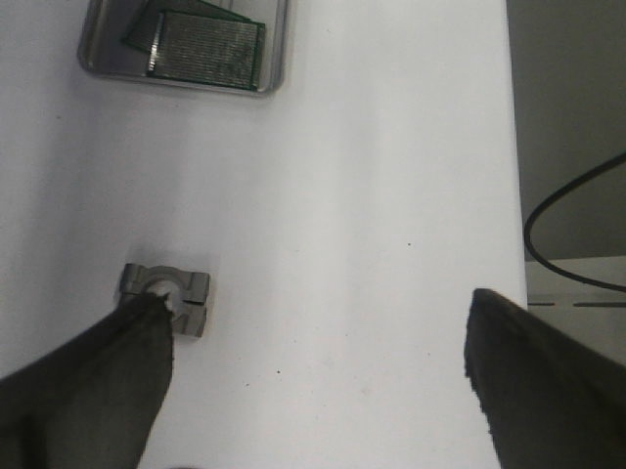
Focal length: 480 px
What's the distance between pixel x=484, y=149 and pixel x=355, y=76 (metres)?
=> 0.110 m
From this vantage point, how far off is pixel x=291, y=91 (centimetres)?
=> 35.6 cm
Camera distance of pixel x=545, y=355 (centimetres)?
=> 8.1 cm
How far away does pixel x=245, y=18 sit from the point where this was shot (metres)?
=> 0.366 m
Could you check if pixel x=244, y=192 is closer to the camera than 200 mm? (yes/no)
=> no
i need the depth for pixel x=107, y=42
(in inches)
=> 13.8 in
